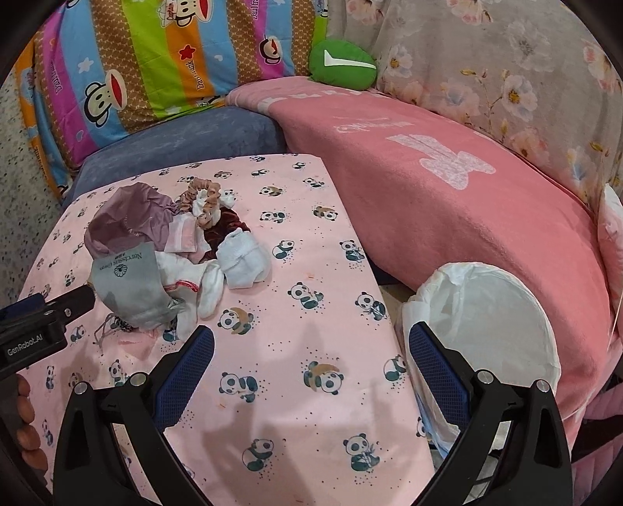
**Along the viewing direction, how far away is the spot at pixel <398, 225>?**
44.0 centimetres

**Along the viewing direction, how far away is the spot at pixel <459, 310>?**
31.9 centimetres

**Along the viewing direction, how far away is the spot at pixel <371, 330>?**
22.6 centimetres

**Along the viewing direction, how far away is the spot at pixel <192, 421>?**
15.5 centimetres

